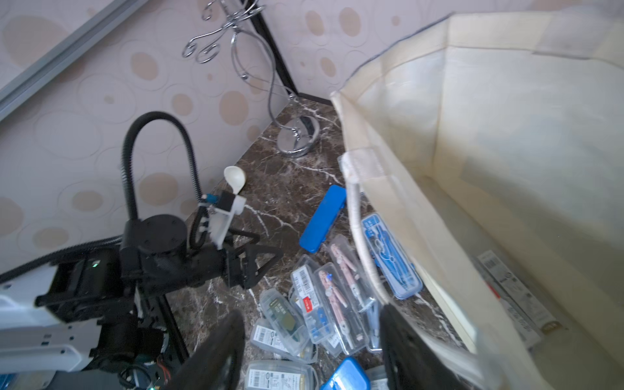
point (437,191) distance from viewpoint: 43.2 cm
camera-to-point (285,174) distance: 63.1 cm
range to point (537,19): 19.3 cm
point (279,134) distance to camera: 69.9 cm
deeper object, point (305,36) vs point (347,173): Point (305,36)
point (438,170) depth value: 40.1 cm
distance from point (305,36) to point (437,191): 51.5 cm
